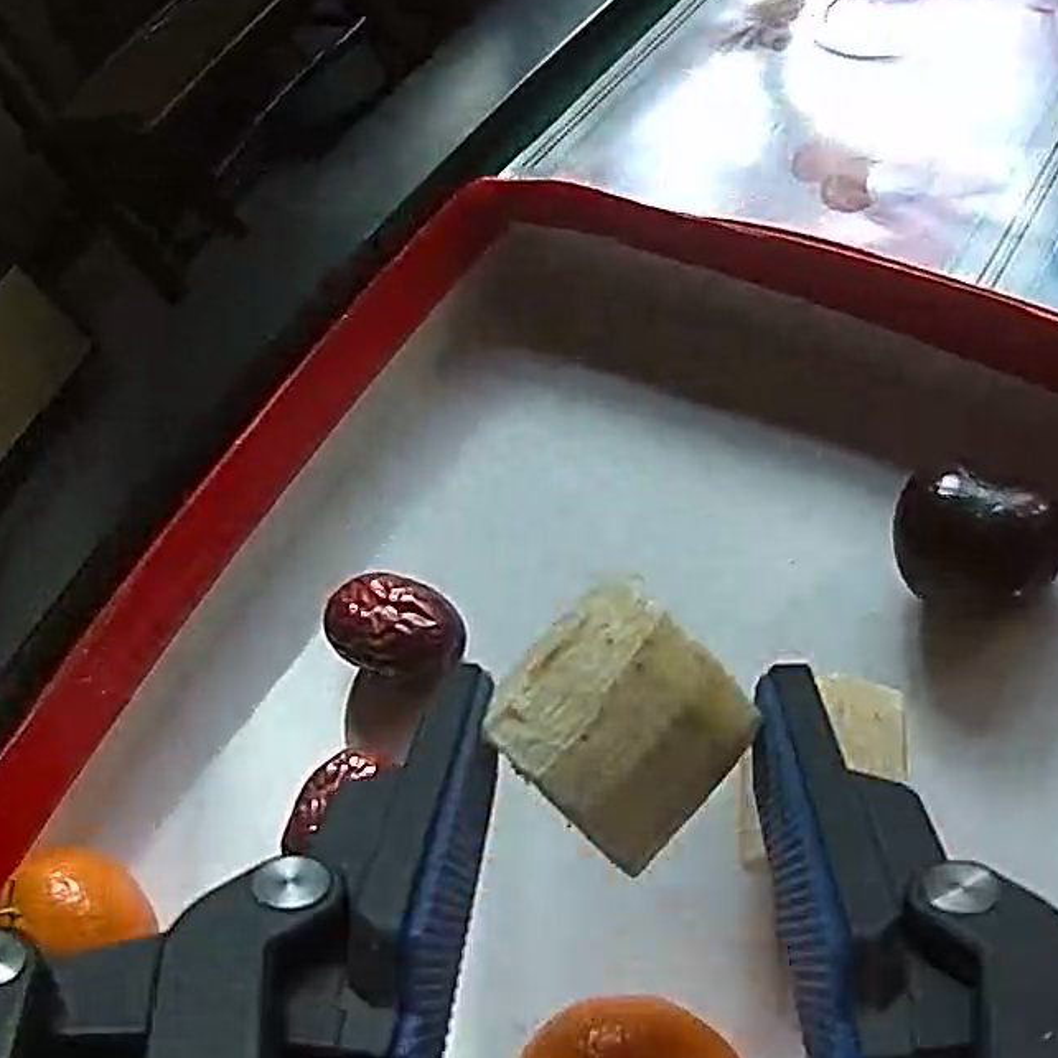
> Measured from the camera, is the pale yellow cut fruit chunk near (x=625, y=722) closer or farther than the tray near (x=579, y=388)?
Closer
> Compared with 1.2 cm, is the pale yellow cut fruit chunk wider? Answer yes or no.
Yes
> Taking the pale yellow cut fruit chunk as the starting point, is the tray near (x=579, y=388) up or down in the frame?
Up
